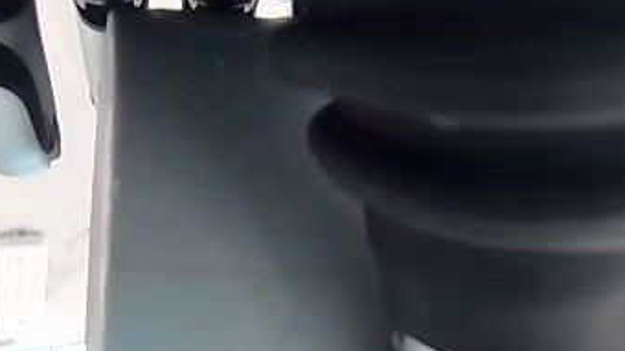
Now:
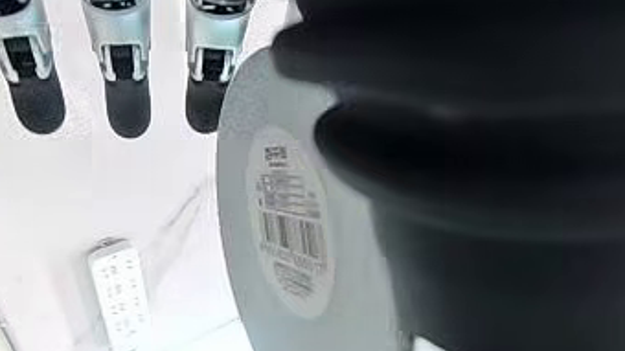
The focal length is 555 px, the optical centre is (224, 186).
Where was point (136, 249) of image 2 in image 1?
[48, 246]
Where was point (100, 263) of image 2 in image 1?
[7, 251]
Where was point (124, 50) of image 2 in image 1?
moved
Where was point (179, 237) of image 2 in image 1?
[95, 246]
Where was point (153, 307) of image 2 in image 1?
[50, 303]
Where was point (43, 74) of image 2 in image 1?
moved
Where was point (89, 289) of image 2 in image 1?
out of view
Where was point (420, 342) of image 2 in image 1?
on the gripper
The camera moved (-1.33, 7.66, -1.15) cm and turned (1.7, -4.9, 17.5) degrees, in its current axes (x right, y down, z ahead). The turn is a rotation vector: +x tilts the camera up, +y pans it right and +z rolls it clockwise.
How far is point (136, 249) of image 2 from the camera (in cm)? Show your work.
Match in image 1: (48, 246)
Lens distortion: small
Without the rotation = (48, 246) rotated by (-1.7, 4.9, -17.5) degrees = (126, 303)
Shift in y = 303 - 249 = 54 px
Pixels from centre = 303 - 186 = 117 px
Depth = (focal length * move down - pixels from centre * move ahead) / shift = (555 * 7.66 - 117 * (-1.15)) / 54 = (4251.3 - (-134.55)) / 54 = 4385.85 / 54 = 81.2 cm
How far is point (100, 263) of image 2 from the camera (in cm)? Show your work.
Match in image 1: (7, 251)
Lens distortion: small
Without the rotation = (7, 251) rotated by (-1.7, 4.9, -17.5) degrees = (89, 319)
Shift in y = 319 - 263 = 56 px
Pixels from centre = 319 - 186 = 133 px
Depth = (focal length * move down - pixels from centre * move ahead) / shift = (555 * 7.66 - 133 * (-1.15)) / 56 = (4251.3 - (-152.95)) / 56 = 4404.25 / 56 = 78.6 cm
